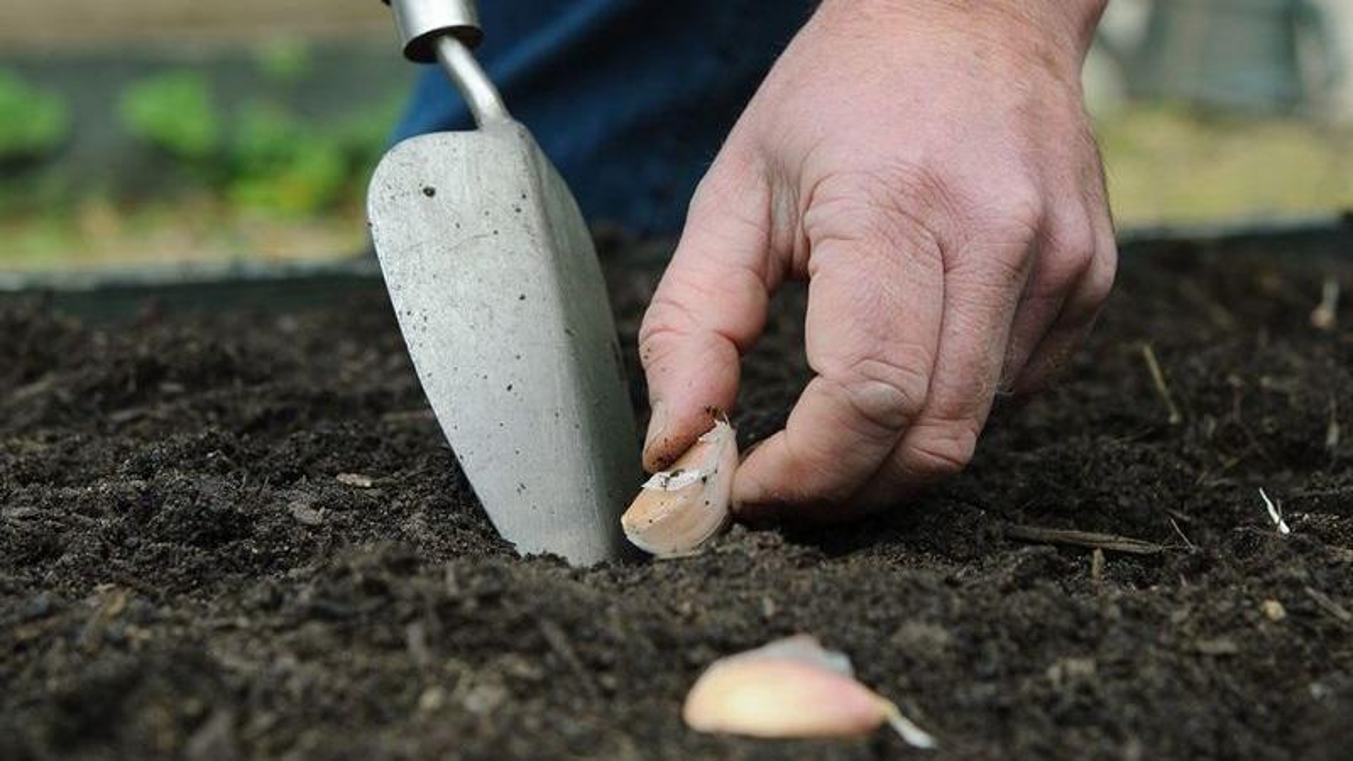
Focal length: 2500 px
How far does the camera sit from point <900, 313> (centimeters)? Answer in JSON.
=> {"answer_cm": 44.7}
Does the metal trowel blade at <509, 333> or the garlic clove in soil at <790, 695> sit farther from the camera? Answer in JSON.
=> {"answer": "metal trowel blade"}
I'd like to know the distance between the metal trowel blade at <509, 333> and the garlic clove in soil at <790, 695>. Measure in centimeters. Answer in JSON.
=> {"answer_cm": 12.1}
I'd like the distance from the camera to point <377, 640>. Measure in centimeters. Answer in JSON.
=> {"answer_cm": 40.2}
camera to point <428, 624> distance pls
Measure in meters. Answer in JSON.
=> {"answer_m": 0.402}
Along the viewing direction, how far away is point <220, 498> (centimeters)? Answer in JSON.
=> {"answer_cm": 47.2}
